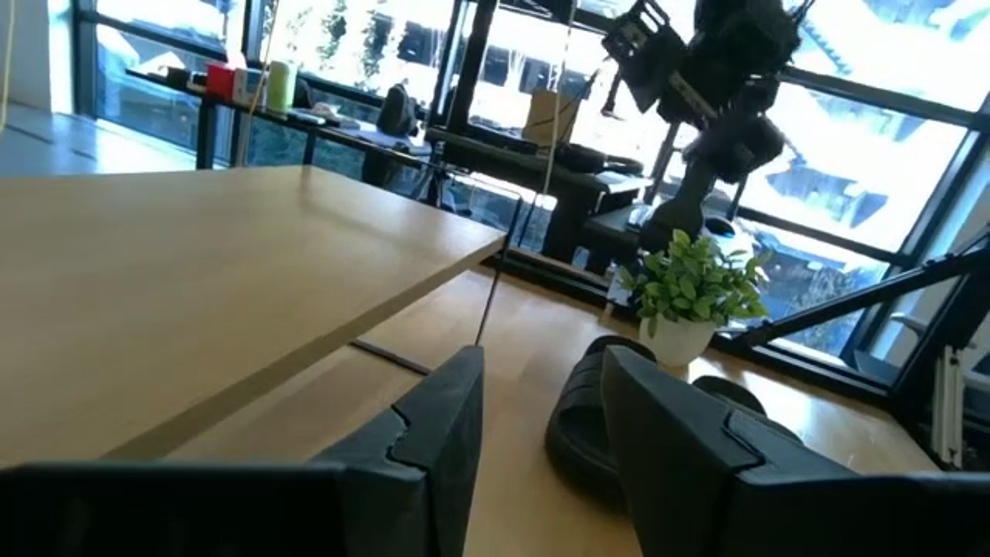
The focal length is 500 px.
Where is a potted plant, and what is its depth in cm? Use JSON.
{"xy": [692, 285], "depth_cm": 58.4}
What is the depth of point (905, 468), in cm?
55.5
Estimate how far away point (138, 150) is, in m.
3.421
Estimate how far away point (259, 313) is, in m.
0.195
